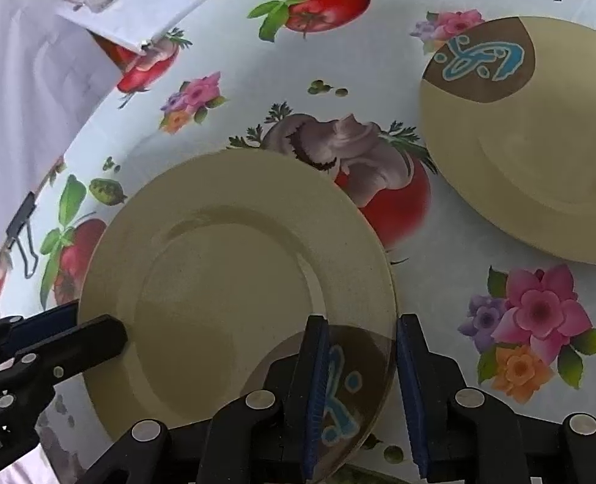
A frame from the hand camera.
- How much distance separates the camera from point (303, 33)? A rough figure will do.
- 23cm.
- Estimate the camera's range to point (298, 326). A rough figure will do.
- 14cm.
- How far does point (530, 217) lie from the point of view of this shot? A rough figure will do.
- 12cm.
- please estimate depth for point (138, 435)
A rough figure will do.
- 7cm.
